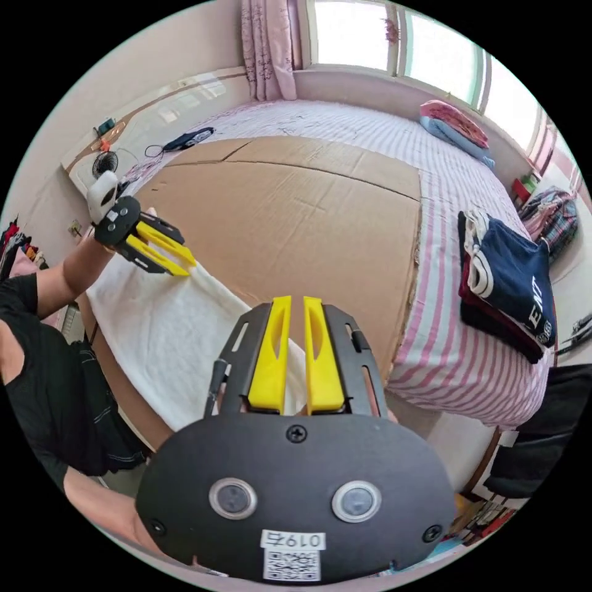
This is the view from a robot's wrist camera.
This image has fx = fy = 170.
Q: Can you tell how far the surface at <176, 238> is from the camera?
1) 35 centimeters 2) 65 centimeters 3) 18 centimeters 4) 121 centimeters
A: 1
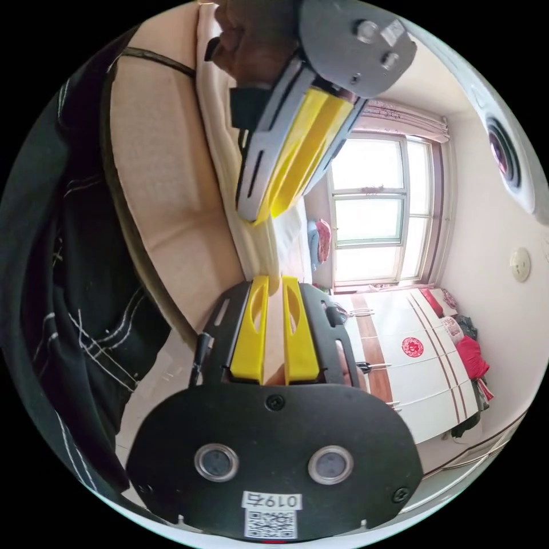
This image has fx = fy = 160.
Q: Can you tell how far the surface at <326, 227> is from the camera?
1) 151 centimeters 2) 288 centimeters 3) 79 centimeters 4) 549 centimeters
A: 2
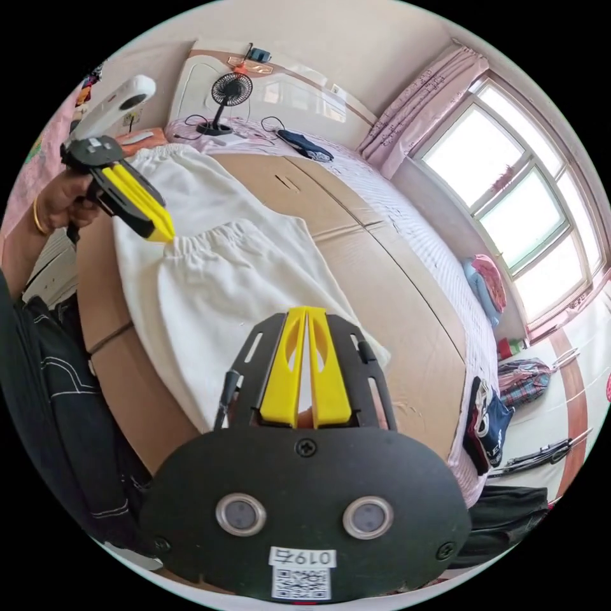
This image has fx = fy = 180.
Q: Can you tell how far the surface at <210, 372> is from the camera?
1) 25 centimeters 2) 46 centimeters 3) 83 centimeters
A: 1
